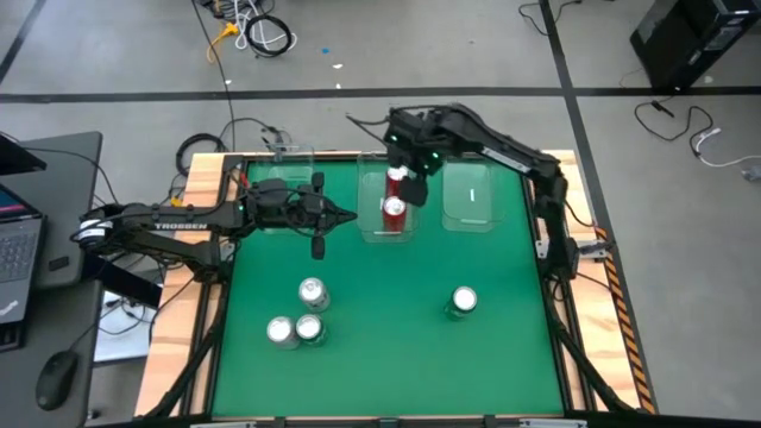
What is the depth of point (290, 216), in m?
0.791
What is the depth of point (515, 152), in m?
0.661
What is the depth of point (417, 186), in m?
0.792
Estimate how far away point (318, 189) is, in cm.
84.9
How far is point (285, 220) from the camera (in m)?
0.795
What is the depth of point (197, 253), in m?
0.888
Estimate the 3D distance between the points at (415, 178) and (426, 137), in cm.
15.0
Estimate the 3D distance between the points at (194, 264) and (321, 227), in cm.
33.4
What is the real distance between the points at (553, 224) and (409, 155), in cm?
33.7
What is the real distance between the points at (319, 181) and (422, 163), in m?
0.230
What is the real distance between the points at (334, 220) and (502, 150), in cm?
37.2
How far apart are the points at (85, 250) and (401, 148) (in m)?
0.623
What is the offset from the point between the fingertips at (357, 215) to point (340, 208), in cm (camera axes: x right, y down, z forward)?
-3.6, -1.6, -1.4
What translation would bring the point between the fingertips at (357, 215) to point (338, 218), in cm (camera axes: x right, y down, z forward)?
-4.0, 0.5, -2.4
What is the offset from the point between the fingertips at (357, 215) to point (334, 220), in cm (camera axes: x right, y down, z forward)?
-4.7, 1.0, -3.0
